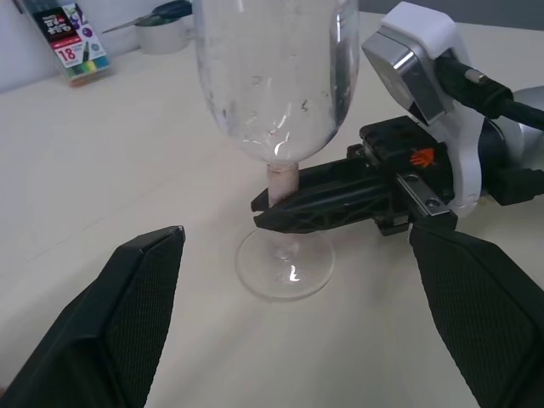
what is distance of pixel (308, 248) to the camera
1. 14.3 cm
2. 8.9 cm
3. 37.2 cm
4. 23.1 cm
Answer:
4. 23.1 cm
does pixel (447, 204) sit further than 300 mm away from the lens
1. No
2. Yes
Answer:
1. No
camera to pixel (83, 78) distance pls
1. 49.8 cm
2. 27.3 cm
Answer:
1. 49.8 cm
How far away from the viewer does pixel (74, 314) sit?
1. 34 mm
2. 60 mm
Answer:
2. 60 mm
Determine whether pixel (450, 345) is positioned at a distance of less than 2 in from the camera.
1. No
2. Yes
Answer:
1. No
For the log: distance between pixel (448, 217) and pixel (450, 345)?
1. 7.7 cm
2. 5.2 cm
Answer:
1. 7.7 cm
